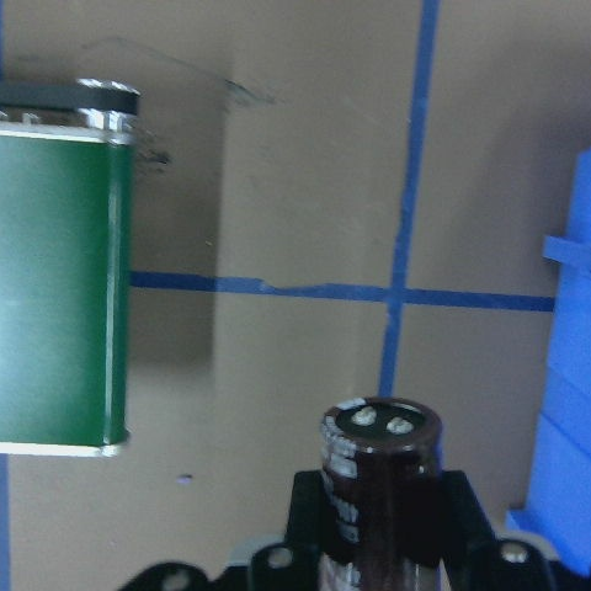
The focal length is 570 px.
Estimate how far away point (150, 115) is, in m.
0.320
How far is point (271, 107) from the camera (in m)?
0.326
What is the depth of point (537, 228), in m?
0.354
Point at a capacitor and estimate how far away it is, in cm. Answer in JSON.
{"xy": [381, 442], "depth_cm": 12.8}
